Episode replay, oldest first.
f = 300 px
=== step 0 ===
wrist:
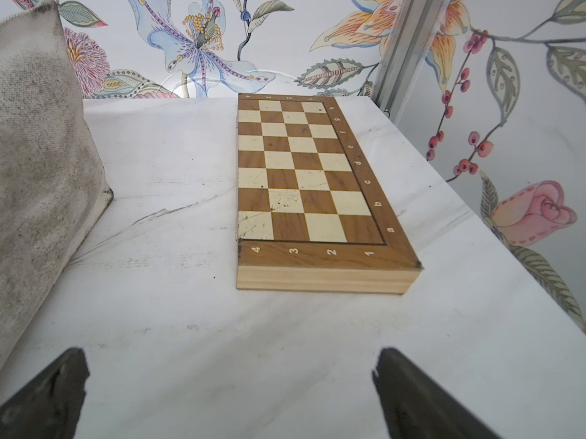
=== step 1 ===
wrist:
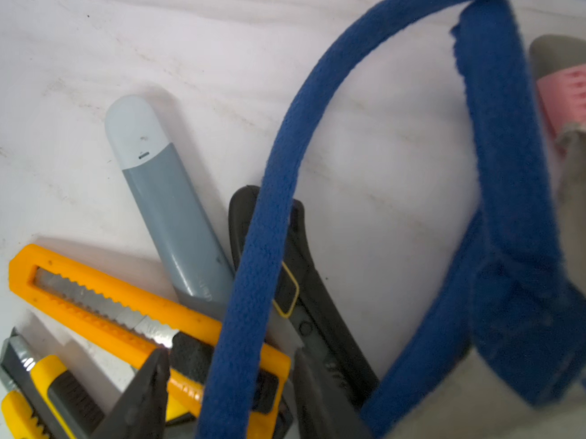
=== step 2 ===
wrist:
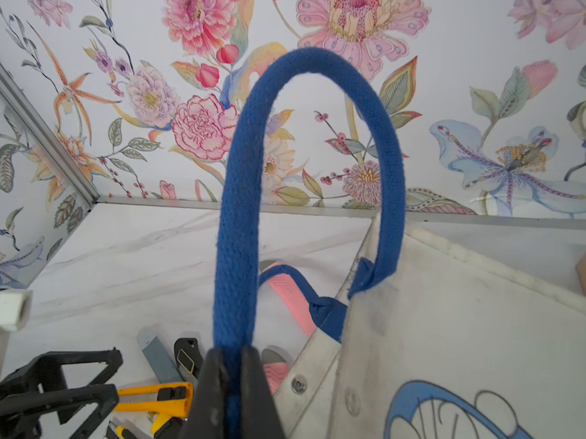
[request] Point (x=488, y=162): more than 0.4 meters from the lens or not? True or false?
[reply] True
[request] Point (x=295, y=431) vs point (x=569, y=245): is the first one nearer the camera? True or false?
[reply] True
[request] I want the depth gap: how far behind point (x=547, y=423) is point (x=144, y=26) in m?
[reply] Estimated 0.244 meters.
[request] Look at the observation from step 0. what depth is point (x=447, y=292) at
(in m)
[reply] Close to 0.253 meters.
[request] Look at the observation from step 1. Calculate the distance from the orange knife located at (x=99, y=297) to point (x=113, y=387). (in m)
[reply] Close to 0.041 meters.
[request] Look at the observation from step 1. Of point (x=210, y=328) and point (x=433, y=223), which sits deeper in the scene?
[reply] Point (x=433, y=223), I'd say.
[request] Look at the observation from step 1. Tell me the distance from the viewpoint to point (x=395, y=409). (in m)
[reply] Roughly 0.129 meters from the viewpoint.
